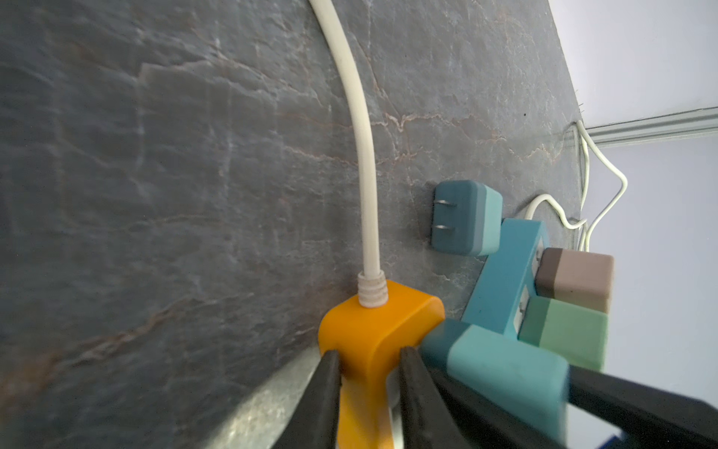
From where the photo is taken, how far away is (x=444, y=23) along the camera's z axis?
0.160 metres

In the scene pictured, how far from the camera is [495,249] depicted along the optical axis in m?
0.164

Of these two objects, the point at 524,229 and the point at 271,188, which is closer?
the point at 271,188

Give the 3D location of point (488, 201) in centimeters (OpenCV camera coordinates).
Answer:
(7.4, -1.0, 15.0)

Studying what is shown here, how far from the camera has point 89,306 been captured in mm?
63

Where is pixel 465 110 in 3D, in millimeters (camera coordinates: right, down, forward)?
(73, -74, 182)

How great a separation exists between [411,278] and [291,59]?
0.118 m

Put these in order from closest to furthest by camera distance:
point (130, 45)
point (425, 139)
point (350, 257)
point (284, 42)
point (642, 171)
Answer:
point (130, 45)
point (284, 42)
point (350, 257)
point (425, 139)
point (642, 171)

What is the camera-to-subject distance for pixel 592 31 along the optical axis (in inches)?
13.83

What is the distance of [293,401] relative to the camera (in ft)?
0.333

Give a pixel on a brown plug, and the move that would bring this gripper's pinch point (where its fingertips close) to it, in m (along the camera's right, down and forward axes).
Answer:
[575,278], offset (0.163, -0.010, 0.099)

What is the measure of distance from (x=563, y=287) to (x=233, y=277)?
22.9 cm

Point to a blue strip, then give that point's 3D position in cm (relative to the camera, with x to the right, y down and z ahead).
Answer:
[505,280], at (11.1, 4.3, 19.7)

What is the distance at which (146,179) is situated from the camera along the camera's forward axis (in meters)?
0.069

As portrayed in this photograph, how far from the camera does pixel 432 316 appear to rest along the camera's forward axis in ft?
0.355

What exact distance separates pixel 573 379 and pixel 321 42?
150mm

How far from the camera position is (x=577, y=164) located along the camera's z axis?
479 mm

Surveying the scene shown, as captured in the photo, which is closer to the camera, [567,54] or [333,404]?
[333,404]

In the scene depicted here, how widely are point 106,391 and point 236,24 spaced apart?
0.346 ft
